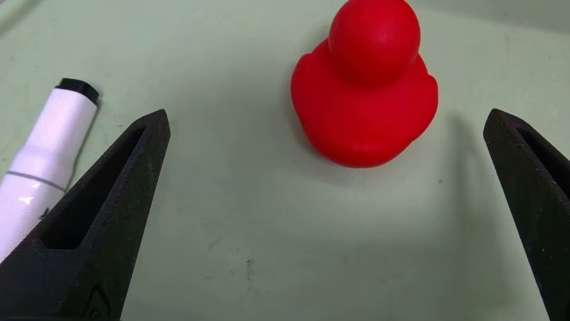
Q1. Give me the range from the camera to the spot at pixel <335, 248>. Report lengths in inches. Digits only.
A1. 5.2

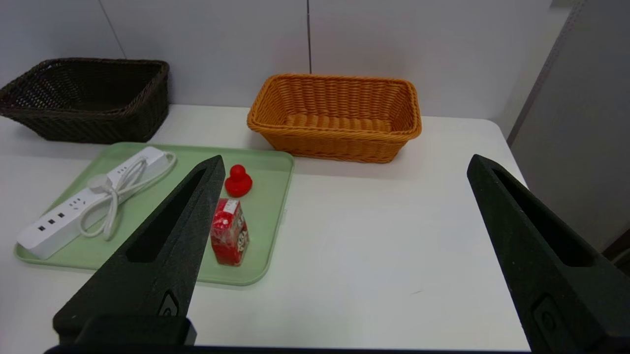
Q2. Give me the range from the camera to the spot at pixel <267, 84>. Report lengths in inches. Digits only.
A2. 24.7

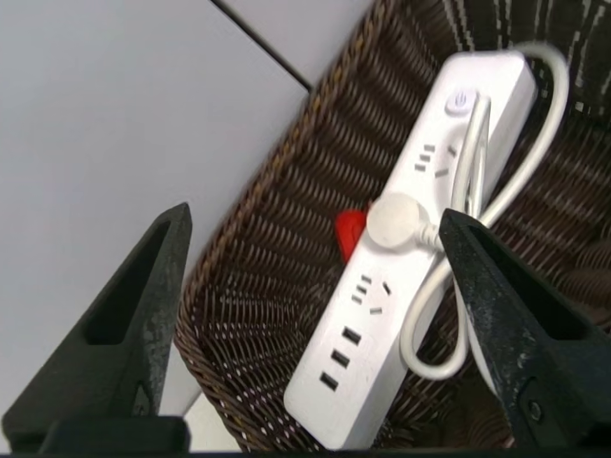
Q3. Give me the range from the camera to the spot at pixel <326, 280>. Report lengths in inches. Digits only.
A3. 12.9

